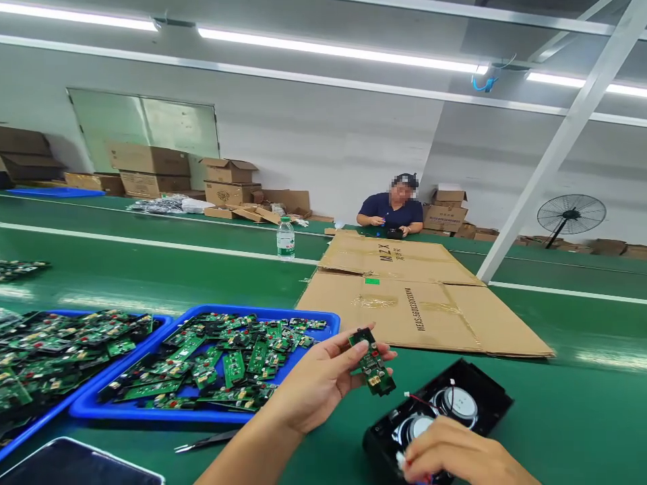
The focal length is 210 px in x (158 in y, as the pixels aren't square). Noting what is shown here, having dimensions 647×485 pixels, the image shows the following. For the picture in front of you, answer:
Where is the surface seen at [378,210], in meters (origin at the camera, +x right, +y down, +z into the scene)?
(0.411, -0.321, 1.549)

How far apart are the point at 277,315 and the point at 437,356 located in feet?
1.229

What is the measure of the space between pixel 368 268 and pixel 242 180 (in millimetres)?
3431

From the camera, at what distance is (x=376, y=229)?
1.419 m

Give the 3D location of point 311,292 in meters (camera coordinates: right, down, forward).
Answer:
(-0.031, 0.201, 0.674)

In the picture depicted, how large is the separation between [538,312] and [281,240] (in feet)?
3.233

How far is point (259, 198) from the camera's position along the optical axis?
3.711 meters

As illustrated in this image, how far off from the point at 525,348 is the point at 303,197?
352.5 centimetres

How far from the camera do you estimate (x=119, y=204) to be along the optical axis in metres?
1.722

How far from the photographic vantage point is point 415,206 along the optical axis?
1612 millimetres

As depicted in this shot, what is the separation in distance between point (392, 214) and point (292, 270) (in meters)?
0.980

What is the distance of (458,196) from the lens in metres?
3.000

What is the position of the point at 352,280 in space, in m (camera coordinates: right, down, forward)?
(0.104, 0.176, 0.739)

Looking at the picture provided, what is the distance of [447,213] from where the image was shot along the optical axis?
306.0cm

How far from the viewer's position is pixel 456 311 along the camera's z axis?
572 mm

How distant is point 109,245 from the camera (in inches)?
40.66

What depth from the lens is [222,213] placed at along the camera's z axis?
1551 millimetres
